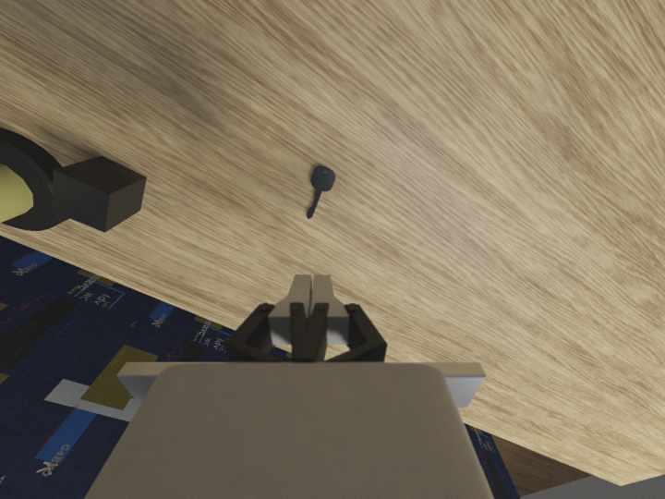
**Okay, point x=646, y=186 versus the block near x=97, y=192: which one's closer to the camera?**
the block near x=97, y=192

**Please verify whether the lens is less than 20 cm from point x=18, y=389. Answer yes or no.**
no

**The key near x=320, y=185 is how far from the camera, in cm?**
23 cm

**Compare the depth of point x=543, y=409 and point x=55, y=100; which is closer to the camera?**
point x=55, y=100

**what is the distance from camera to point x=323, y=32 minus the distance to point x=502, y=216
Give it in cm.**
-8 cm

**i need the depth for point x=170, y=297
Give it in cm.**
31 cm

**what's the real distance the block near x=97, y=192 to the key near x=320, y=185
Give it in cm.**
17 cm

